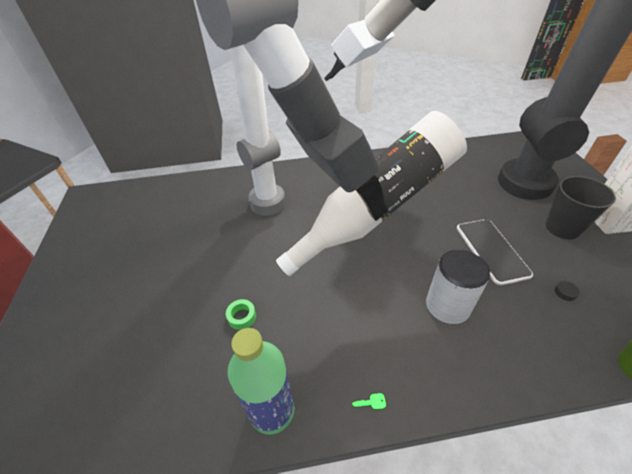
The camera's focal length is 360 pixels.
Determine the distance from the cap at (x=566, y=291) to the bottle at (x=261, y=381). (in cm) No need to be exact.
55

Determine the distance from the can at (x=457, y=286) to the spot at pixel (x=383, y=24). (in cm) No need to be exact.
41

Determine the distance from the spot at pixel (x=598, y=209) to the spot at pixel (x=450, y=391). (in cm) No need to be exact.
43

Determine the distance from the spot at pixel (x=57, y=204) to the spot at pixel (x=107, y=250). (in cm) No need to be exact.
166

Determine the distance from the spot at pixel (x=232, y=363) to the spot at pixel (x=555, y=288). (in cm) No need to be exact.
57

depth check: the can at (x=457, y=286) vs the bottle at (x=261, y=381), which is farther
can

